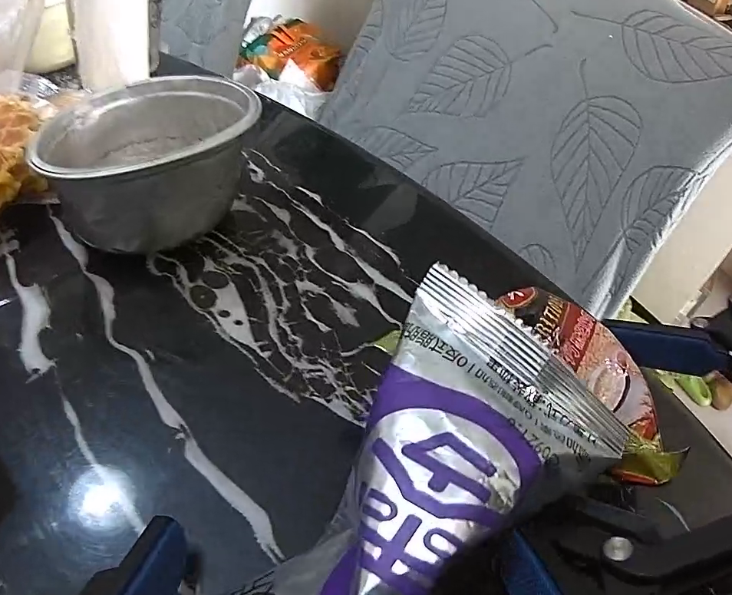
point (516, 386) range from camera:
0.10 m
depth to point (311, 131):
0.30 m
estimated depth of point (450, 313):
0.11 m
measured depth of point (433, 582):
0.07 m
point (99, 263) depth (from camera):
0.19 m
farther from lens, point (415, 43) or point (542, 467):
Point (415, 43)
